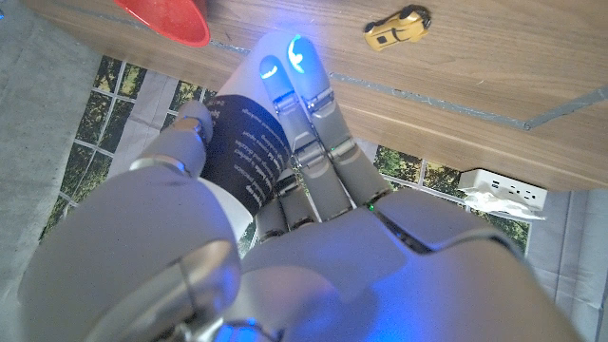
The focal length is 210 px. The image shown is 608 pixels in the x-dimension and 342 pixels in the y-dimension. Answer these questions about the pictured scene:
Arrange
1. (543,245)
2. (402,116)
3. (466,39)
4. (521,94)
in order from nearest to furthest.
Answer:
(466,39) → (521,94) → (402,116) → (543,245)

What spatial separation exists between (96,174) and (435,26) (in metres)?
1.055

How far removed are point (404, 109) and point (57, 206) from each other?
3.907 ft

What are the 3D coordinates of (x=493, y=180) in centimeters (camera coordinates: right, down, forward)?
(44.4, 0.9, 48.6)

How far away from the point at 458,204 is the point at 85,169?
124.0 cm

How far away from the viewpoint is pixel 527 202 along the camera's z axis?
1.545 ft

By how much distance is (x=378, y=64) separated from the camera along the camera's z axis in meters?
0.304

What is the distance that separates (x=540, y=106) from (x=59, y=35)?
1.245m

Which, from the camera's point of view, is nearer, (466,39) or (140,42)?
(466,39)

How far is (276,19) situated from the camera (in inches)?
11.69

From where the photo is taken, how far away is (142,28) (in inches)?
18.83

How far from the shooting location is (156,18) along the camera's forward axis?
0.329 m

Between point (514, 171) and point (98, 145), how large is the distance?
49.33 inches

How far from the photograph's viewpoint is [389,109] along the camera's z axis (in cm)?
40.3

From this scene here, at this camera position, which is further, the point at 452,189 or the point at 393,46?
the point at 452,189

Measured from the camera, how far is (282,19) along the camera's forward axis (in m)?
0.293

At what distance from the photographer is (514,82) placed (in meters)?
0.248

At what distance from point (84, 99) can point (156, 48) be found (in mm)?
513

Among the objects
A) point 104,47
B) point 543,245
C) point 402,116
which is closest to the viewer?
point 402,116

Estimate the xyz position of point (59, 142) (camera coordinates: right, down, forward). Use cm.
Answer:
(-89.4, -11.6, 79.3)

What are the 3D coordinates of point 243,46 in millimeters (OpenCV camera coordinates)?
(-102, -219, 391)

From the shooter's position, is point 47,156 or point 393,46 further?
point 47,156

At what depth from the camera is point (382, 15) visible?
233mm
